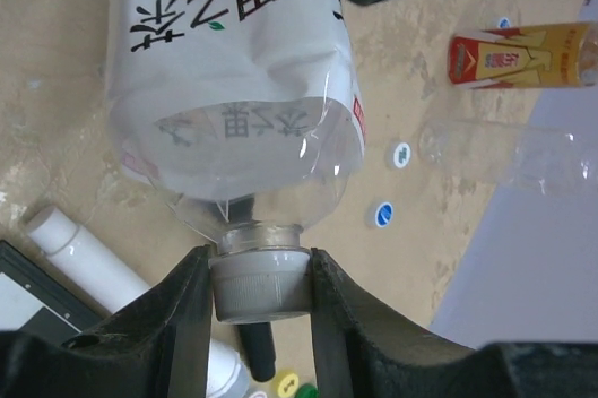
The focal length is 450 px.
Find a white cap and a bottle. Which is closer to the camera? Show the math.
White cap: pixel (50, 228), depth: about 28.1 cm
Bottle: pixel (545, 161), depth: about 41.4 cm
Depths: 28.1 < 41.4
Closer: white cap
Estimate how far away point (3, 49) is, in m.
0.265
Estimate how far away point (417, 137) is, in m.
0.524
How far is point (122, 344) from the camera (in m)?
0.071
